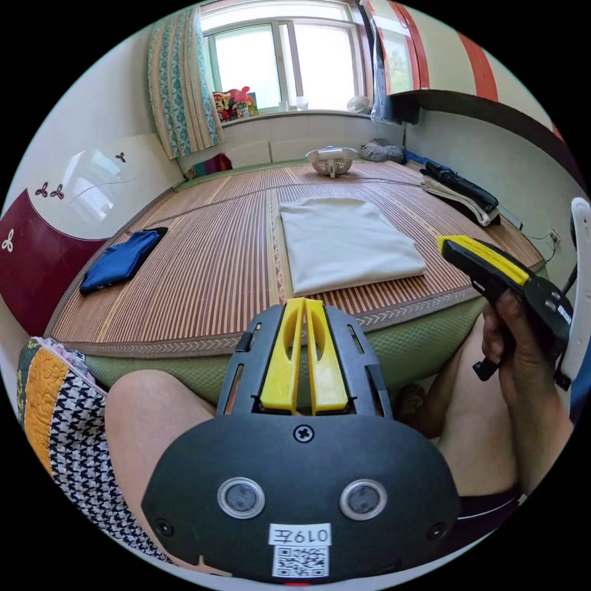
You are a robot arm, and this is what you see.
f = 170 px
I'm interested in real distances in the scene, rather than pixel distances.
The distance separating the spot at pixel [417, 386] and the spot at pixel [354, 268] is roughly 22.6 in.
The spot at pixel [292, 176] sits 34.7 in from the camera.
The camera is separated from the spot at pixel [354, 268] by 12.0 in.
